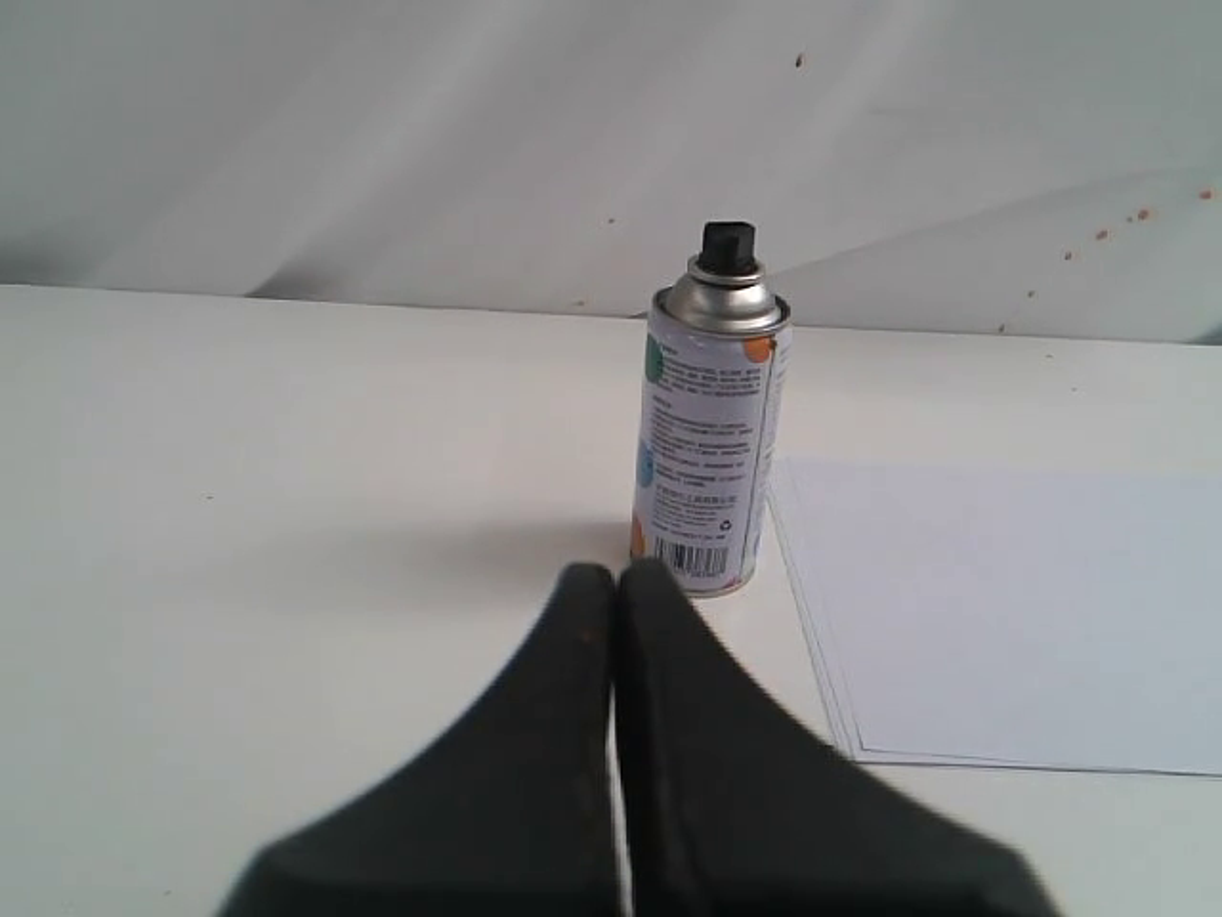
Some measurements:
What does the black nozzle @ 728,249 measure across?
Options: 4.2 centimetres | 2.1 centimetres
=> 2.1 centimetres
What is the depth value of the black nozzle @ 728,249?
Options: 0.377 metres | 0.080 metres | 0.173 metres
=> 0.377 metres
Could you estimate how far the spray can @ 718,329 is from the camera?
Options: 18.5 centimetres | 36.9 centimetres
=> 36.9 centimetres
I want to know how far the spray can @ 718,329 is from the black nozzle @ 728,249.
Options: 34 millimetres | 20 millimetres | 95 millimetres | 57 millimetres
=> 34 millimetres
